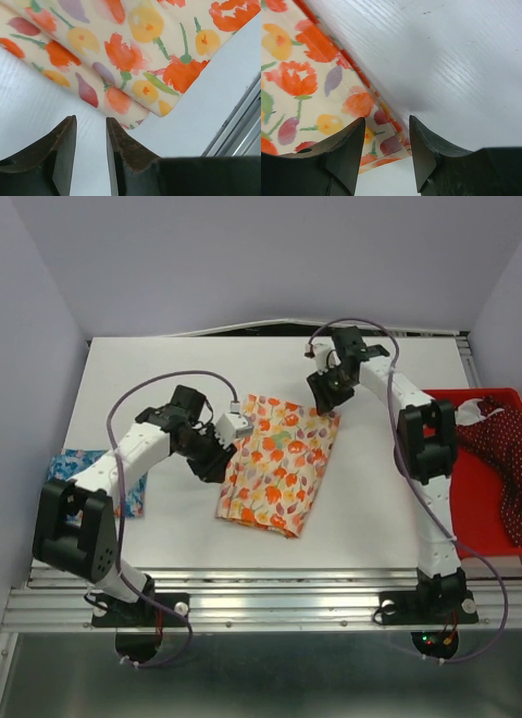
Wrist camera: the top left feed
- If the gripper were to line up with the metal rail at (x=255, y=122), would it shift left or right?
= right
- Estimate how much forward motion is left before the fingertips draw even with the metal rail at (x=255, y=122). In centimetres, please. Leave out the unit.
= 6.8
